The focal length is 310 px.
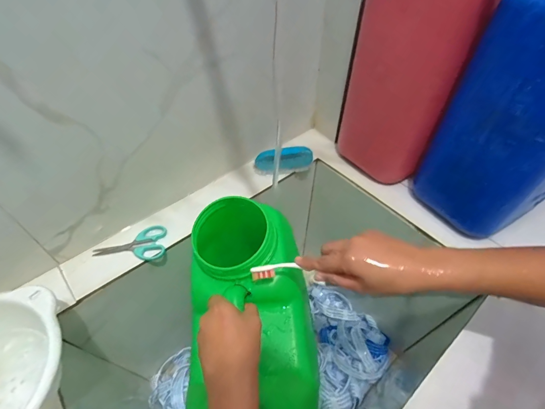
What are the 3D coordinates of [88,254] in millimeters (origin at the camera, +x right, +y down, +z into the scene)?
(-319, 87, 546)

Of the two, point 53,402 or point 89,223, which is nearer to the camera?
point 53,402

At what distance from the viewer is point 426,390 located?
16.45 inches

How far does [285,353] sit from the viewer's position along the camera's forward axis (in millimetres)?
417

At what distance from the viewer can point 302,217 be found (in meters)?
0.846

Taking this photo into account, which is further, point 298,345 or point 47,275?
point 47,275

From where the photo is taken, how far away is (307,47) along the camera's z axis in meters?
0.625

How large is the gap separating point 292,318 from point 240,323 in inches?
4.32

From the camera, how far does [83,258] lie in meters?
0.542

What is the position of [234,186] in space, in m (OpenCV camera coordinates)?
(-0.078, -0.038, 0.655)

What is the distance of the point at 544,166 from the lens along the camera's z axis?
0.441 metres

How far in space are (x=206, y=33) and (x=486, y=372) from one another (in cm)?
61.4

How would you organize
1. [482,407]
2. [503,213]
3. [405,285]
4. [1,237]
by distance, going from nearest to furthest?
[405,285]
[482,407]
[1,237]
[503,213]

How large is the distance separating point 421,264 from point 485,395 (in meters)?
0.227

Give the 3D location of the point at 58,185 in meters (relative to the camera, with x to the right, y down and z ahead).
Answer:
(-0.312, -0.028, 0.459)

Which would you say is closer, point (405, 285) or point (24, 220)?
point (405, 285)

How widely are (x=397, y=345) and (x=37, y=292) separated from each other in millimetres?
787

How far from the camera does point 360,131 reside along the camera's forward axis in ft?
1.925

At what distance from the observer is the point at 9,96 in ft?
1.170

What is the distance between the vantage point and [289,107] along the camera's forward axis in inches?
26.90

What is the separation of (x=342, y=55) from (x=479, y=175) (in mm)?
347

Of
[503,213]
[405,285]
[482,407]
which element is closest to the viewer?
[405,285]

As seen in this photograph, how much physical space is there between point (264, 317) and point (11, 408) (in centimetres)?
32.4
